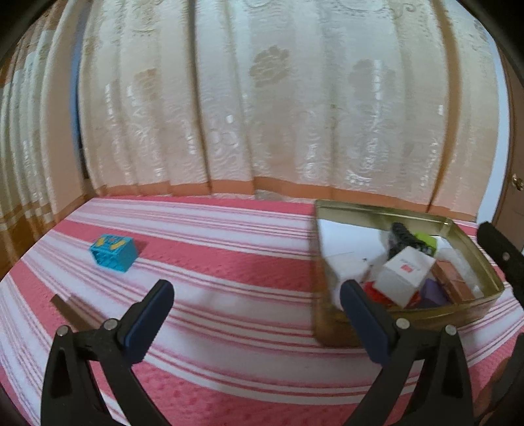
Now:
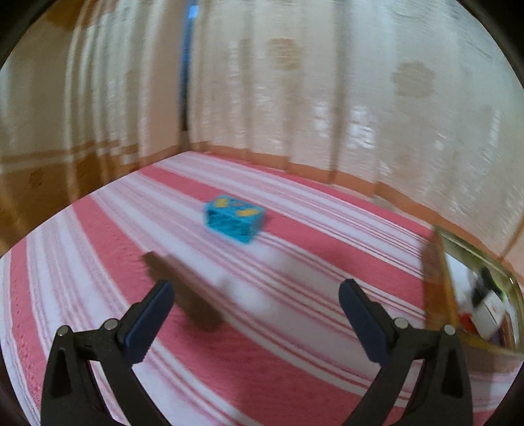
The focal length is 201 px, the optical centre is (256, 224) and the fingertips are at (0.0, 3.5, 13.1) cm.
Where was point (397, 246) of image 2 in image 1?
[276, 235]
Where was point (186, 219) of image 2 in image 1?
[83, 262]
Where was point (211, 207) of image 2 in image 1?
[93, 248]
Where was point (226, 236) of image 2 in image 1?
[110, 269]
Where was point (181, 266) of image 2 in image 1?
[80, 302]
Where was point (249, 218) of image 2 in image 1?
[118, 249]
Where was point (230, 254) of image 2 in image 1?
[113, 283]
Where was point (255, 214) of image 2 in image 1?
[123, 244]
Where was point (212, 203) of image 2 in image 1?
[95, 244]
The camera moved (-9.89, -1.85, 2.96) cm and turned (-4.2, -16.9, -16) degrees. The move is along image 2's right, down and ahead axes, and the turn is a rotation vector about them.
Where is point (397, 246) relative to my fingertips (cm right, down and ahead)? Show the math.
Match in image 1: (276, 235)
Lens distortion: too large to triangulate
Estimated depth ~ 24.6 cm
Right of the camera ~ 21.1 cm
Down from the camera ~ 3.4 cm
Offset = (right, down, depth) - fingertips = (21.1, 3.4, 24.6) - (0.0, 3.5, 13.1) = (21.1, -0.1, 11.5) cm
Between the fingers? no
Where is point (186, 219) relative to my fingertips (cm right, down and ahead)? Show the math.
Match in image 1: (83, 262)
Lens distortion: too large to triangulate
Estimated depth ~ 26.0 cm
Right of the camera ~ -9.4 cm
Down from the camera ~ -0.7 cm
Offset = (right, down, depth) - fingertips = (-9.4, -0.7, 26.0) - (0.0, 3.5, 13.1) = (-9.4, -4.2, 12.9) cm
Between the fingers? no
